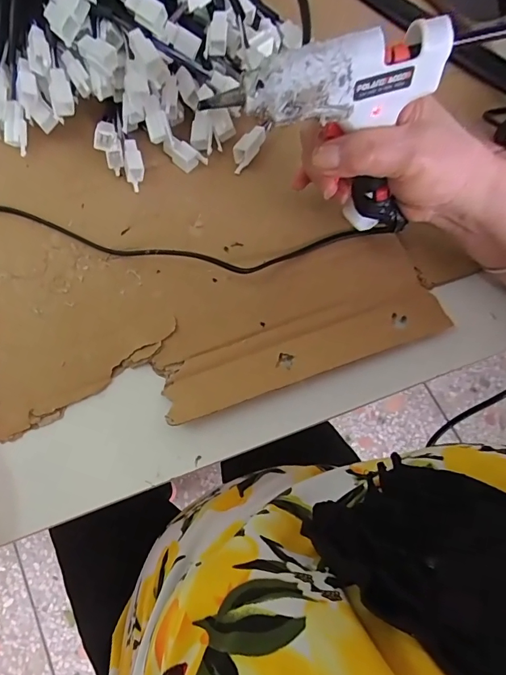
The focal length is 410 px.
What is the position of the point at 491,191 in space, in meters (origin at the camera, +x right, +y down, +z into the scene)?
(0.136, -0.083, 0.307)

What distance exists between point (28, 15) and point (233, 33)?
171 mm

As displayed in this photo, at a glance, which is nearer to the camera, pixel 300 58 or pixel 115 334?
pixel 300 58

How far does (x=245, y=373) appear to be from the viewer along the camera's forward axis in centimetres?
29.6

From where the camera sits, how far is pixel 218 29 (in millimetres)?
379

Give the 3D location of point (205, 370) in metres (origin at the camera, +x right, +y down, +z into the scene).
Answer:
(-0.040, 0.027, 0.296)

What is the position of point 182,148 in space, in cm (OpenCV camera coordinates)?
(-6.6, -15.0, 35.9)

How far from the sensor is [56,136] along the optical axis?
13.84 inches

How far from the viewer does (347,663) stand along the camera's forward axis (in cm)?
13.4

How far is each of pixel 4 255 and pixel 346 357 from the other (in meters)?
0.273

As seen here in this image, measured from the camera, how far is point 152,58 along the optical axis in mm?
322

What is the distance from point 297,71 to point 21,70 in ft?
0.766

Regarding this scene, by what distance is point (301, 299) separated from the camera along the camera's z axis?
333 mm

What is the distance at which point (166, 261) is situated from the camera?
1.054 feet

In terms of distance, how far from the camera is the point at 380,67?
0.824ft

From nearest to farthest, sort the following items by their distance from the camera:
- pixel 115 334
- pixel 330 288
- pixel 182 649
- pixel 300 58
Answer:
pixel 182 649 < pixel 300 58 < pixel 115 334 < pixel 330 288

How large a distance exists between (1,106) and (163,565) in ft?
1.257

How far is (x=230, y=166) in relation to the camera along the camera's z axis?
0.378 m

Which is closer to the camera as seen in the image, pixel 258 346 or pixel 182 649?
pixel 182 649

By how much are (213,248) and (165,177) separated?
82mm

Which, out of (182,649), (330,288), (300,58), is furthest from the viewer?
(330,288)

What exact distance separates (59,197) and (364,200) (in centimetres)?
23.2
